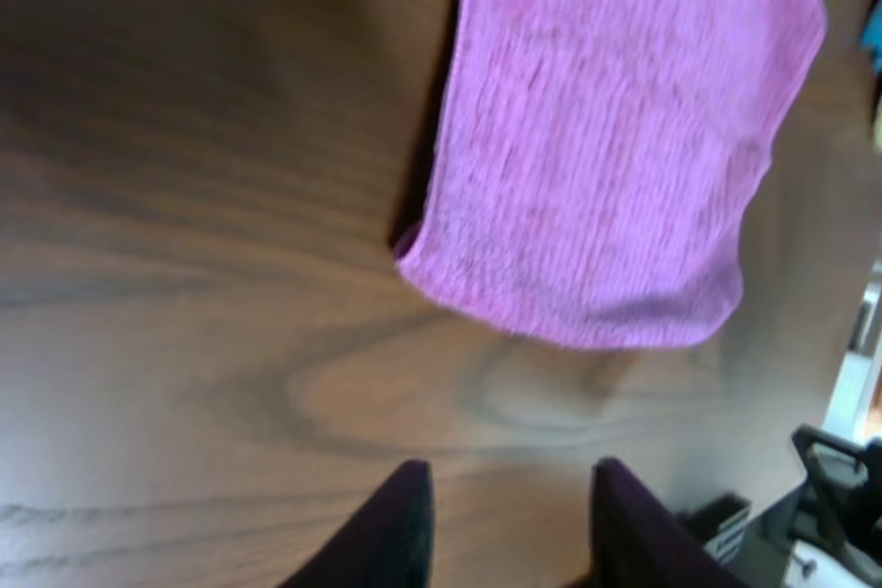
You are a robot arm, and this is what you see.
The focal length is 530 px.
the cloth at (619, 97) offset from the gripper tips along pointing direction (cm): 21.0
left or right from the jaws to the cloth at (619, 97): right
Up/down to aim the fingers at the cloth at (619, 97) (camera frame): up
